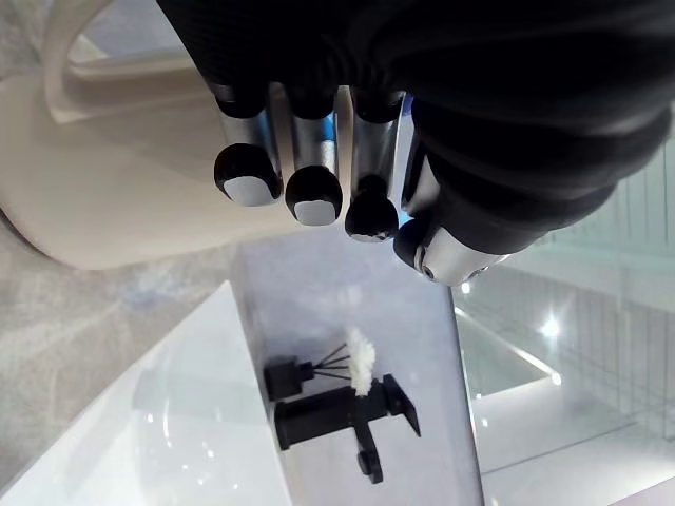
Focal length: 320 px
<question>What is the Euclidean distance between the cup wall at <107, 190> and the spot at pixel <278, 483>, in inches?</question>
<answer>Around 14.1 in.</answer>
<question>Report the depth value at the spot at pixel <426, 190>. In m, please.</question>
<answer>I'd say 0.081 m.</answer>
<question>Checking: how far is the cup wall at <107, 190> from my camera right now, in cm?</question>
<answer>Estimated at 10.8 cm.</answer>
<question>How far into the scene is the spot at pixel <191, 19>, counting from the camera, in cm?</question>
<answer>The spot at pixel <191, 19> sits about 5.6 cm away.</answer>
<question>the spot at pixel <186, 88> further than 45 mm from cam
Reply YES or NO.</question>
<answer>YES</answer>
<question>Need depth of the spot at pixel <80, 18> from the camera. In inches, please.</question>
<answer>I'd estimate 4.0 in.</answer>
